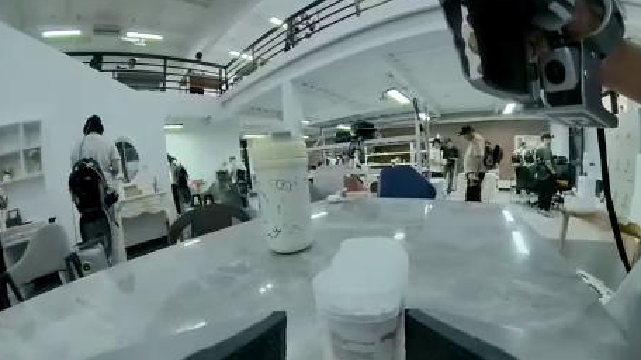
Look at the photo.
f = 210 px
the container at x=279, y=156 actual length (inches) = 7
object width the container at x=279, y=156 (inches) = 3
estimated depth of the container at x=279, y=156 (inches) = 12
